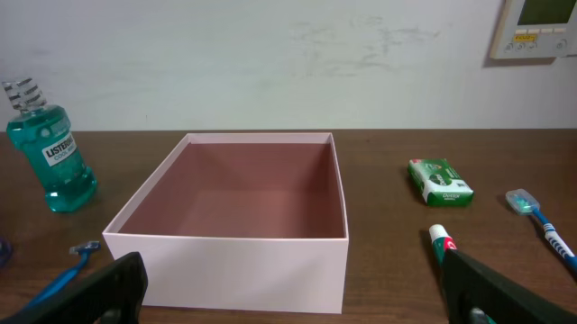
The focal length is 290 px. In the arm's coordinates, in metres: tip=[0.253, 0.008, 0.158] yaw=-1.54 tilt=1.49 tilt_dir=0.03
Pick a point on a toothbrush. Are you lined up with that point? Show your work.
Toothbrush: pixel (521, 201)
Spot straight below the gripper: below the picture
Offset right in the picture ≈ 0.296 m
Offset up in the picture ≈ 0.234 m
Picture right, in the arm's axes = (cos(yaw), sin(yaw)) = (cos(-1.54), sin(-1.54)) = (0.031, -1.000)
Picture up, in the arm's axes = (-sin(yaw), cos(yaw)) = (1.000, 0.031)
Move = offset right × picture right + offset up × picture up = 0.296 × (0.031, -1.000) + 0.234 × (1.000, 0.031) = (0.243, -0.289) m
New position = tip + move = (0.253, 0.008) + (0.243, -0.289) = (0.496, -0.281) m
Length of the move = √(0.243² + (-0.289)²) = 0.378 m
Lined up (within 0.02 m)? 0.378 ≥ 0.02, so no
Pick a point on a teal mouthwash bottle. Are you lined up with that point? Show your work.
Teal mouthwash bottle: pixel (39, 130)
Spot straight below the gripper: below the picture
Offset right in the picture ≈ -0.305 m
Offset up in the picture ≈ 0.262 m
Picture right, in the arm's axes = (cos(yaw), sin(yaw)) = (cos(-1.54), sin(-1.54)) = (0.031, -1.000)
Picture up, in the arm's axes = (-sin(yaw), cos(yaw)) = (1.000, 0.031)
Move = offset right × picture right + offset up × picture up = -0.305 × (0.031, -1.000) + 0.262 × (1.000, 0.031) = (0.253, 0.313) m
New position = tip + move = (0.253, 0.008) + (0.253, 0.313) = (0.506, 0.321) m
Length of the move = √(0.253² + 0.313²) = 0.402 m
Lined up (within 0.02 m)? 0.402 ≥ 0.02, so no
